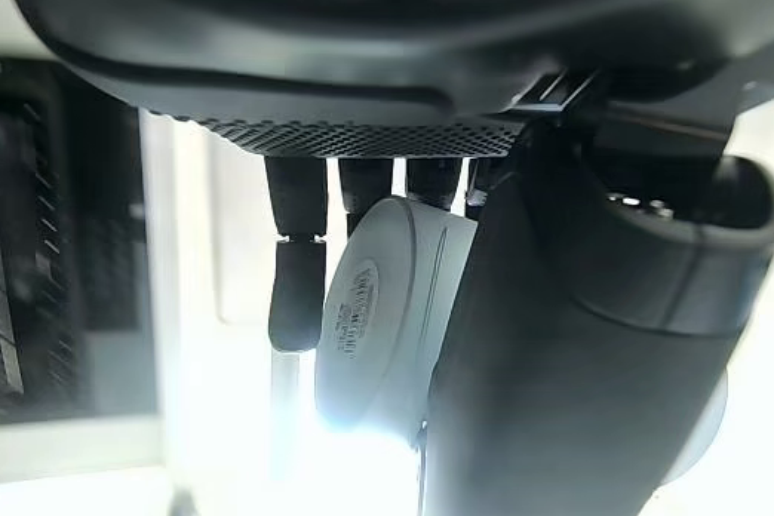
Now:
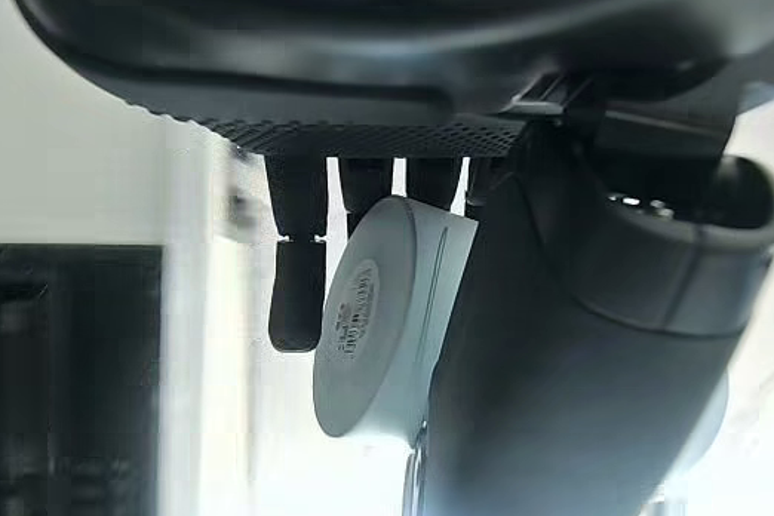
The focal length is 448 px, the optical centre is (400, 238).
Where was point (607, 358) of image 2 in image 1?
on the gripper
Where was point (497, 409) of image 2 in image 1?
on the gripper
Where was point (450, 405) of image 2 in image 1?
on the gripper
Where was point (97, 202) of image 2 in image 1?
hidden
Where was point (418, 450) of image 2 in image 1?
on the gripper
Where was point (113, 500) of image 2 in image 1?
[111, 270]
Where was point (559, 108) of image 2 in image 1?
on the gripper
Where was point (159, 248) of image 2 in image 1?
hidden
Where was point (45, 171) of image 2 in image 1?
out of view
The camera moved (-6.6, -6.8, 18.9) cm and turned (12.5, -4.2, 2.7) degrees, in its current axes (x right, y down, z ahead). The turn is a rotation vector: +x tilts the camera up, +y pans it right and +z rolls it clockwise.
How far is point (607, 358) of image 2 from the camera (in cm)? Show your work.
Same point in image 1: it moves with the camera, so can't triangulate
Depth by eye ~ 6.0 cm
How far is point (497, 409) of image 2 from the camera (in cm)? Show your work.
Same point in image 1: it moves with the camera, so can't triangulate
Depth by eye ~ 6.9 cm
